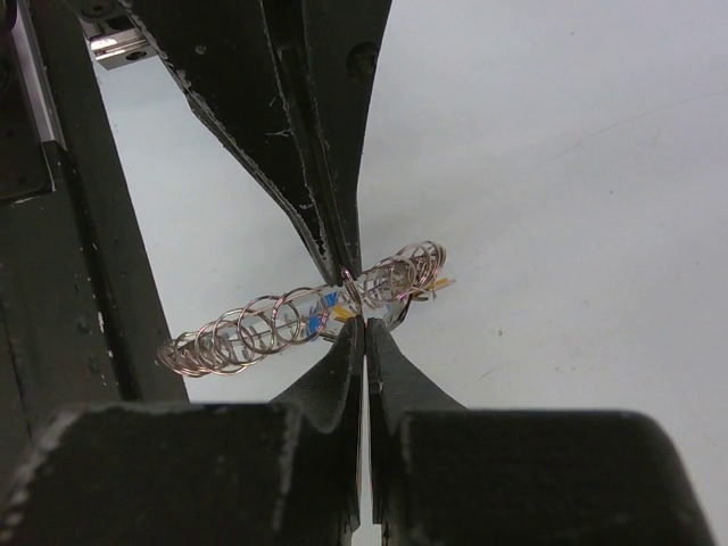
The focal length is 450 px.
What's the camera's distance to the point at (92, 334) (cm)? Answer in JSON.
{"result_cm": 31.7}
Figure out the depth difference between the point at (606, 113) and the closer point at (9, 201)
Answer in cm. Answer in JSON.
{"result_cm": 11.6}
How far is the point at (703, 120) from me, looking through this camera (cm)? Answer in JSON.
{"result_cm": 46.2}
